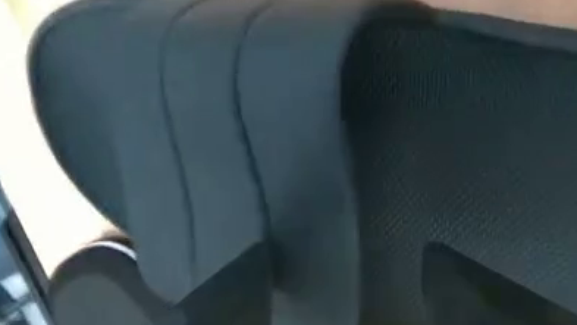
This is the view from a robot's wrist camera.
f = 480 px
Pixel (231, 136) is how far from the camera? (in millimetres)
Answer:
116 millimetres, roughly.
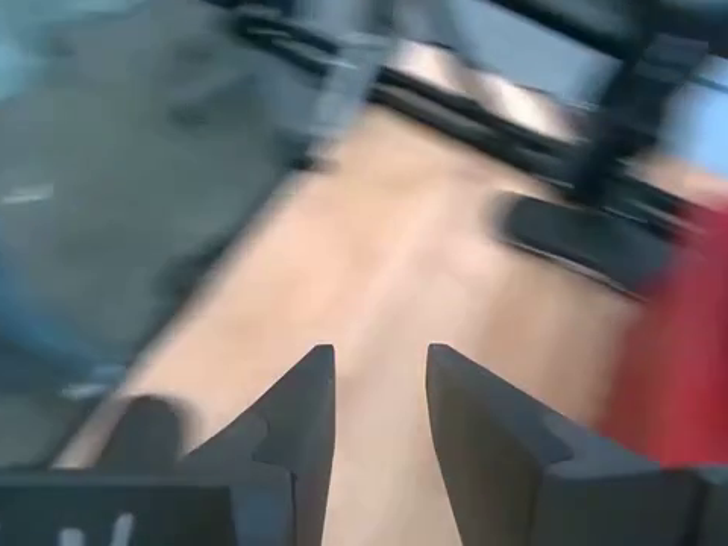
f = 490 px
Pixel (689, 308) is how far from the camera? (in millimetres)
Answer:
425 millimetres, roughly.
